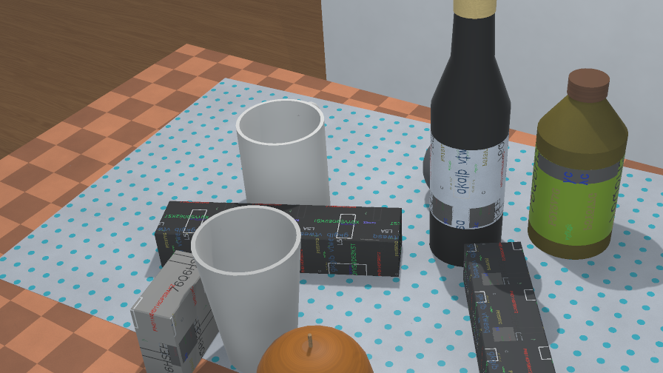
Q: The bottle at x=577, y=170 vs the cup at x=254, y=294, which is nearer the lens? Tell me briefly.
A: The cup, I think.
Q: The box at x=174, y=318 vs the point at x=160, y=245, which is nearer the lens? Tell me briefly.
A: The box at x=174, y=318, I think.
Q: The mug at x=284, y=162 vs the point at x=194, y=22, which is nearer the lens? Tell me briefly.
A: The mug at x=284, y=162, I think.
